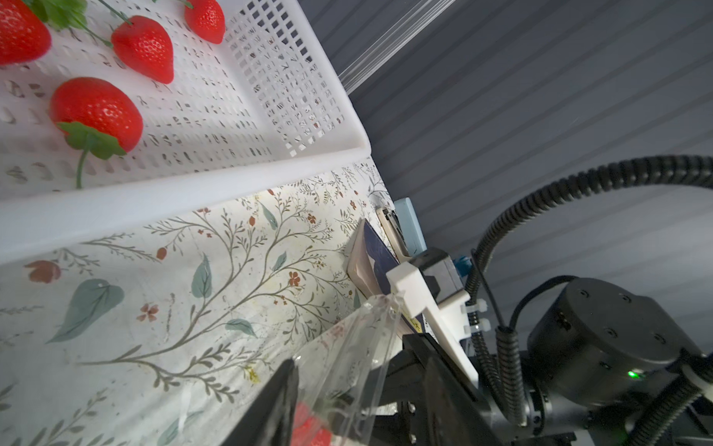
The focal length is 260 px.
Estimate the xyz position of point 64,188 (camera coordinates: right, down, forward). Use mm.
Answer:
(-165, -18, 148)

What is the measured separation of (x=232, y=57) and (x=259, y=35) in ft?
0.133

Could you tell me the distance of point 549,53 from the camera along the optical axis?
531mm

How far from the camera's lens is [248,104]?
0.315 meters

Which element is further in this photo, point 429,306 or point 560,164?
point 560,164

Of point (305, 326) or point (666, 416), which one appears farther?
point (305, 326)

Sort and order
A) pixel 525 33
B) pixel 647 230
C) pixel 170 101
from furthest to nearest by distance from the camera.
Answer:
pixel 525 33
pixel 647 230
pixel 170 101

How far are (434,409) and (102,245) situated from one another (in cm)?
19.4

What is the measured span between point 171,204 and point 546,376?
230mm

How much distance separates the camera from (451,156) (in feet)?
2.093

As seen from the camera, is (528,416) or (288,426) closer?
(288,426)

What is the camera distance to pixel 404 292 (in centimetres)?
17.3

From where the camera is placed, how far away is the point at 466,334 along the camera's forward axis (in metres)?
0.190

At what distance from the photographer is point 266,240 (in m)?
0.259

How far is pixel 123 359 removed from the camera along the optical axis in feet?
0.462

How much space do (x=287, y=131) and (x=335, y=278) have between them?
18.0 cm

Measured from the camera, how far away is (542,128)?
1.803 feet

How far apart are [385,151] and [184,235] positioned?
590mm

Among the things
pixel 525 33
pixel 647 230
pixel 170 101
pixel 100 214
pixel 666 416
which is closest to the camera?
pixel 100 214

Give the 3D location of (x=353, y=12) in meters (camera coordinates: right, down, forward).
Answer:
(-0.007, -0.421, 0.555)

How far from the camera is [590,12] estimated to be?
0.497m

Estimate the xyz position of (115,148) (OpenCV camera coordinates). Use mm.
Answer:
(-145, -42, 157)

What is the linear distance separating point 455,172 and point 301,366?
558mm
